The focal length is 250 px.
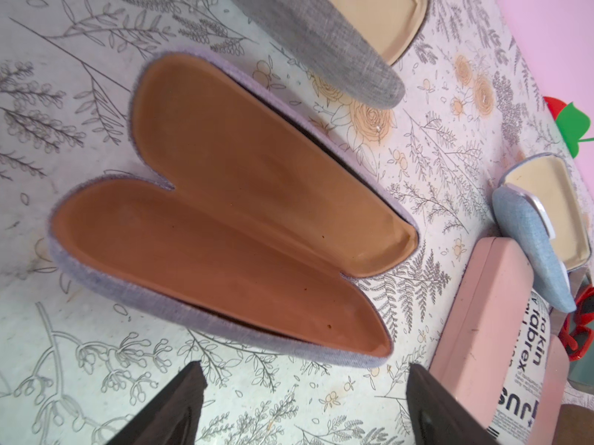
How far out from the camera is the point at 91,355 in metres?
0.12

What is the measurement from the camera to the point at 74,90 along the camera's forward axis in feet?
0.39

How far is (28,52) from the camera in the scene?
0.374 feet

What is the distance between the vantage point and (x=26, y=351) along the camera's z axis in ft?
0.36

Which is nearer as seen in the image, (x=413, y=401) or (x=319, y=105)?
(x=413, y=401)

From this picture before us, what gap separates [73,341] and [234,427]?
0.09 meters

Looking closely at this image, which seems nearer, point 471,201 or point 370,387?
point 370,387

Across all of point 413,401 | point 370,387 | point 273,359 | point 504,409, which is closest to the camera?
point 413,401

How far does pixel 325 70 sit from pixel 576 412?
0.52m

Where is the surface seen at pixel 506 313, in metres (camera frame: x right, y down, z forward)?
(0.199, 0.081, 0.221)

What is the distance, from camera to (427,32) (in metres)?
0.22

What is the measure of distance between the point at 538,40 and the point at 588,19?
40mm

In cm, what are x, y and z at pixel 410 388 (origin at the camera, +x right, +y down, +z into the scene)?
(4.0, 5.5, 8.5)

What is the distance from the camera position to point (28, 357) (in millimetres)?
110

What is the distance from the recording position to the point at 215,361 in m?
0.14

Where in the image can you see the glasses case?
[234,216]

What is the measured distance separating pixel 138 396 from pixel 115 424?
0.043ft

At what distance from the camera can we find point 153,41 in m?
0.13
